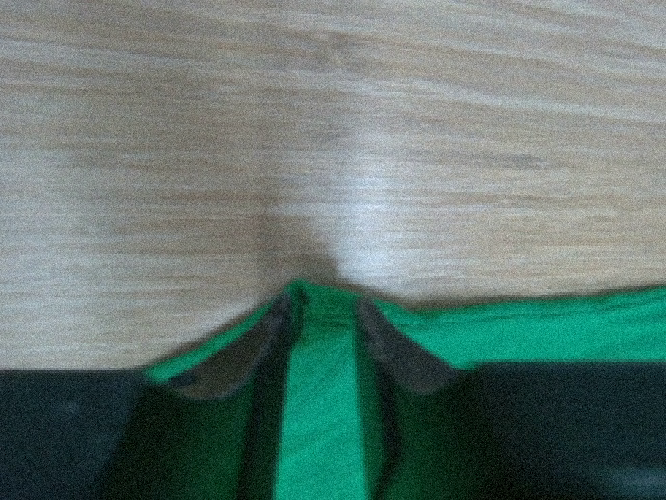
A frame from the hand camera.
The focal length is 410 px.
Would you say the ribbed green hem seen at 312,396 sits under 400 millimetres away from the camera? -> yes
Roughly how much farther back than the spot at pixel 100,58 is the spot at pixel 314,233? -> 38 millimetres
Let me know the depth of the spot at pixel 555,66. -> 153 millimetres
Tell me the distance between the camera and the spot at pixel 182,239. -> 139 millimetres
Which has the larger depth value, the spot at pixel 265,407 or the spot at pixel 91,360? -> the spot at pixel 91,360
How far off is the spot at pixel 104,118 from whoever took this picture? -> 120 millimetres
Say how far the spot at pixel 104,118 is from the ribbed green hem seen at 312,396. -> 128 millimetres
